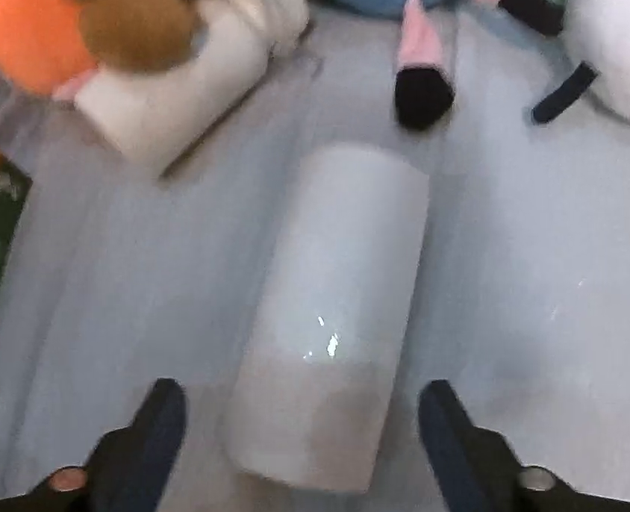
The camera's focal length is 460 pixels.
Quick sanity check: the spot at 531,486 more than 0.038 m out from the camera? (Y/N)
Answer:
Y
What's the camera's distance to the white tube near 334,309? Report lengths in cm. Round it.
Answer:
12
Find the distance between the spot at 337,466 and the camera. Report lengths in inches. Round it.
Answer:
4
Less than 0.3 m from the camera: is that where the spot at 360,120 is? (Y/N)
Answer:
Y
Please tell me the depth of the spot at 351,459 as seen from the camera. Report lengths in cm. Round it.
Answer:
11
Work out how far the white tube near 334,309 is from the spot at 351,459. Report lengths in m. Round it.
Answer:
0.04
